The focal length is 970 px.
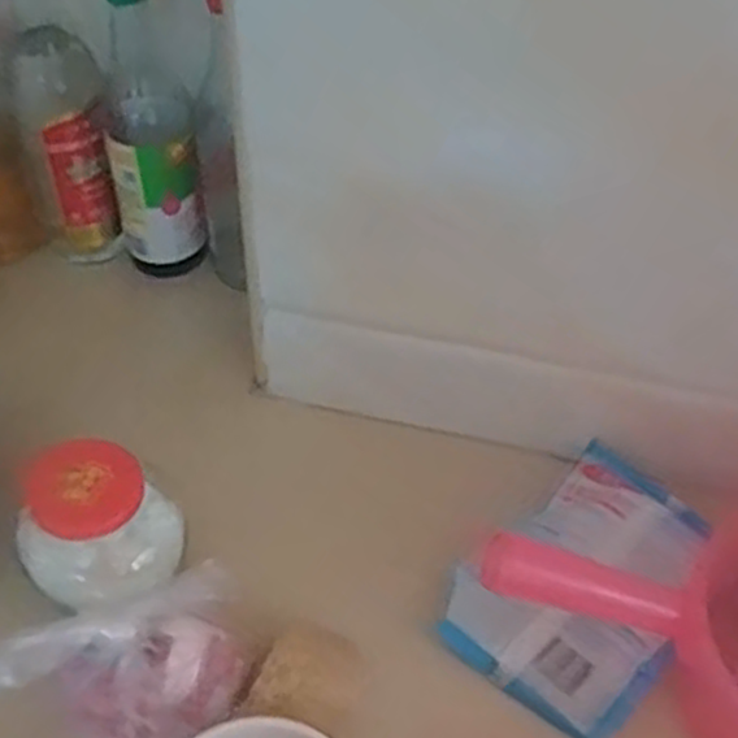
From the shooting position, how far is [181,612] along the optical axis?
0.540 m

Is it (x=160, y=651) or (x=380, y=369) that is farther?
(x=380, y=369)

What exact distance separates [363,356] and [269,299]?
7.7cm

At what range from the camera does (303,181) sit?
585 mm

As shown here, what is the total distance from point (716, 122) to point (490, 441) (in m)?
0.252

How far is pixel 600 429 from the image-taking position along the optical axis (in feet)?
2.155

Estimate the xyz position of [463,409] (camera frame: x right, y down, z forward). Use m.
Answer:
(0.065, 0.029, 0.681)

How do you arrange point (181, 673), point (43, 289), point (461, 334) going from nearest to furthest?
point (181, 673), point (461, 334), point (43, 289)

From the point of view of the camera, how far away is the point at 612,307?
1.951 feet

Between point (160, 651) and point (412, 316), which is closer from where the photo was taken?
point (160, 651)

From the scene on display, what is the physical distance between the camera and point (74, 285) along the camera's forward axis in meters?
0.828

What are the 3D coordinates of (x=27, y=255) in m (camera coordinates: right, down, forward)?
(-0.300, -0.100, 0.839)

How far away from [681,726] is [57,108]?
23.76 inches

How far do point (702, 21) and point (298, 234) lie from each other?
25.1 cm

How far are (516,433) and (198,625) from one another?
26.3 centimetres

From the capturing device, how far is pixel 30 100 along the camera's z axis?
2.356 feet

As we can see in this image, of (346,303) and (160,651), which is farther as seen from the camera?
(346,303)

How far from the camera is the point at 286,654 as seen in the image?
1.728 feet

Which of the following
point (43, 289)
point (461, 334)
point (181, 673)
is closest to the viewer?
point (181, 673)

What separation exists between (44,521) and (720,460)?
16.85 inches

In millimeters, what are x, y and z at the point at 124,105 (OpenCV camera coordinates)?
(-180, -193, 714)

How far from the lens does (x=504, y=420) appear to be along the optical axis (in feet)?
2.216

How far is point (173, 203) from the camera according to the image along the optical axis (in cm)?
76.2
